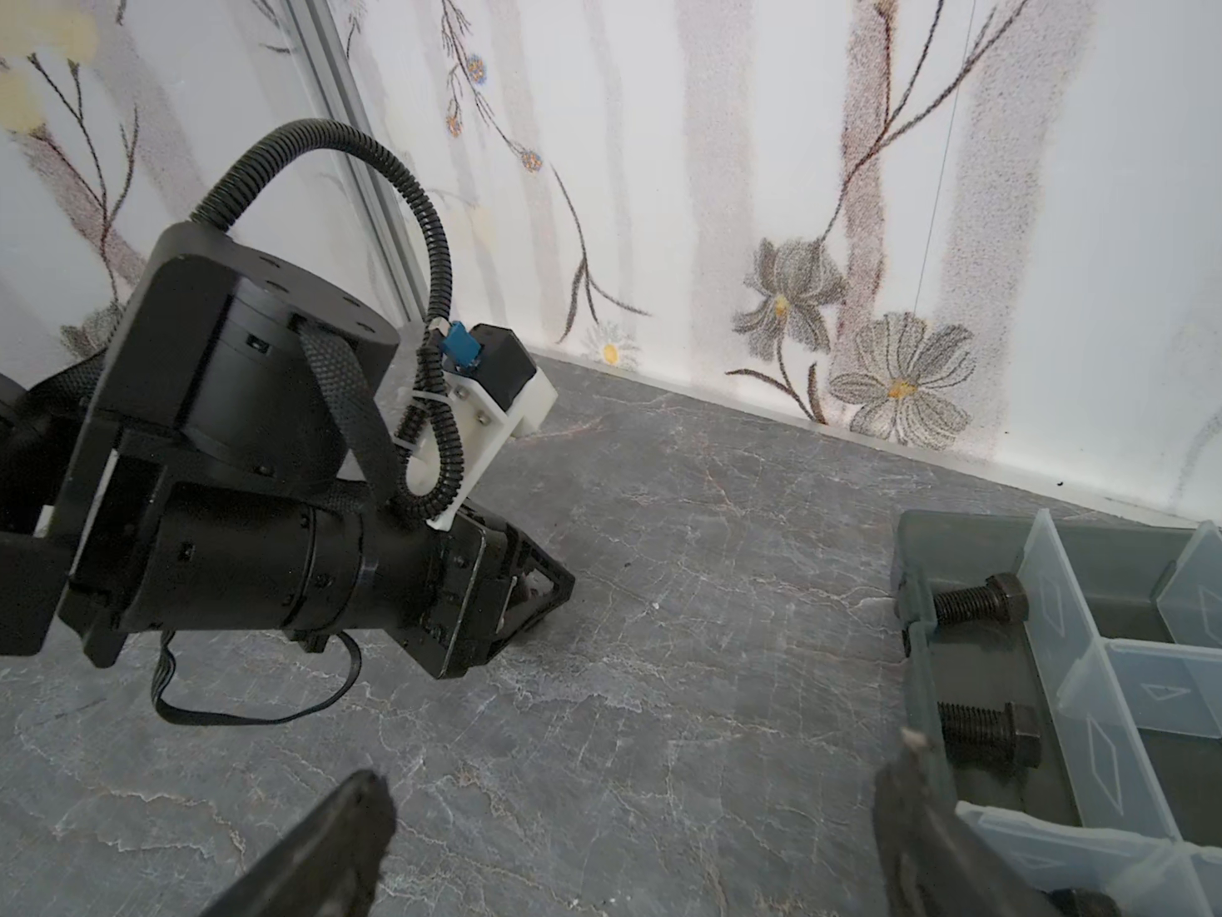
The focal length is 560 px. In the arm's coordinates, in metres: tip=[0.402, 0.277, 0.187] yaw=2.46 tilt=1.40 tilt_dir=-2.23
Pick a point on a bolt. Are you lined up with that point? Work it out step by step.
Bolt: at (994, 601)
Going straight down, the gripper lands: below the picture
Gap right in the picture ≈ 0.173 m
Gap up in the picture ≈ 0.149 m
Picture right, in the arm's axes = (cos(yaw), sin(yaw)) = (cos(2.46), sin(2.46)) = (-0.777, 0.630)
Picture up, in the arm's axes = (-sin(yaw), cos(yaw)) = (-0.630, -0.777)
Move = gap right × picture right + gap up × picture up = 0.173 × (-0.777, 0.630) + 0.149 × (-0.630, -0.777) = (-0.228, -0.007) m
New position = tip + move = (0.402, 0.277) + (-0.228, -0.007) = (0.174, 0.270) m
Length of the move = √((-0.228)² + (-0.007)²) = 0.228 m
Lined up (within 0.02 m)? 0.228 ≥ 0.02, so no
